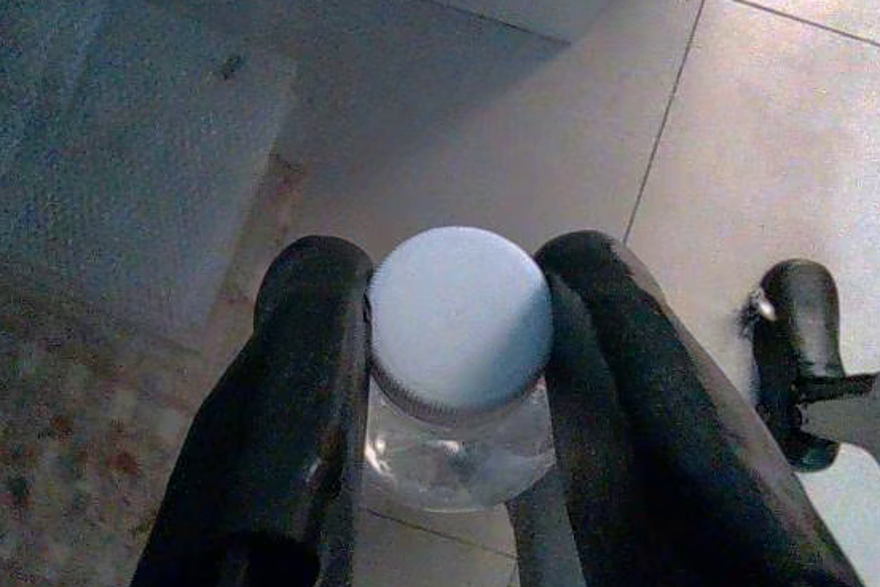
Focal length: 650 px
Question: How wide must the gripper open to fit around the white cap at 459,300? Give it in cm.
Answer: 2.4 cm

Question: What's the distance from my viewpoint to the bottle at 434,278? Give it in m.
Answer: 0.090 m

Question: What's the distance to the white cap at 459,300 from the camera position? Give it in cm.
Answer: 8.9 cm

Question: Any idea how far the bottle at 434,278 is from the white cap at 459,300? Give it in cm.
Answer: 0.5 cm

